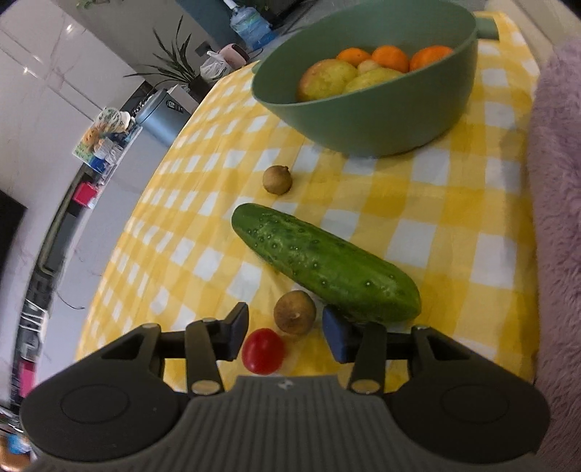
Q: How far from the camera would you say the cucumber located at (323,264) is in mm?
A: From the look of it, the cucumber located at (323,264) is 144 mm from the camera.
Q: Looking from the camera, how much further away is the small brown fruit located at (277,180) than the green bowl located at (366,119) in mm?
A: Compared with the green bowl located at (366,119), the small brown fruit located at (277,180) is farther from the lens by 85 mm.
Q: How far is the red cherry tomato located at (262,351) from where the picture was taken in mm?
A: The distance between the lens and the red cherry tomato located at (262,351) is 159 mm.
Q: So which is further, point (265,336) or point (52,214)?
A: Depth comparison of point (265,336) and point (52,214): the farther is point (52,214).
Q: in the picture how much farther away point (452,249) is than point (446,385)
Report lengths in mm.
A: Behind point (446,385), at a greater camera distance, sits point (452,249), by 86 mm.
